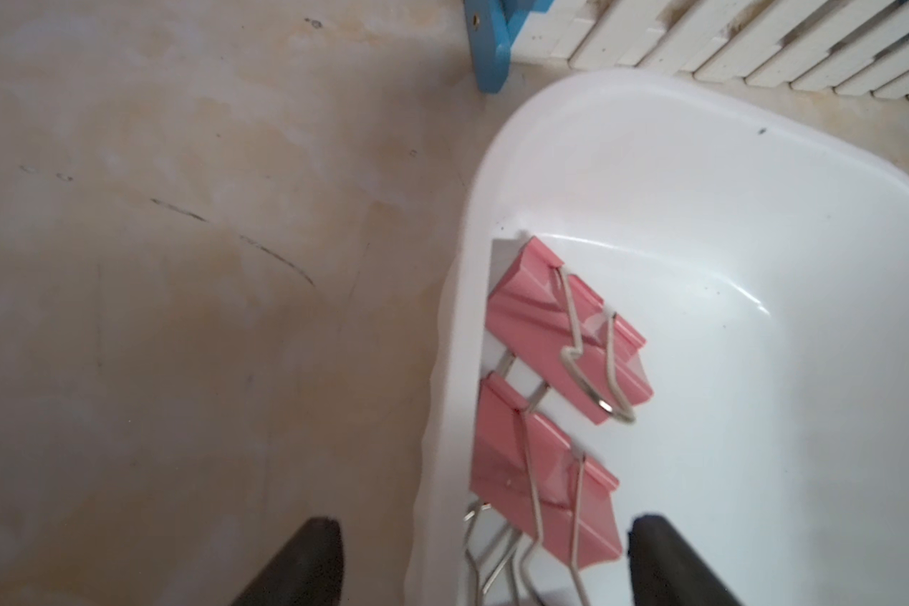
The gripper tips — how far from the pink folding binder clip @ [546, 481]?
4.1 cm
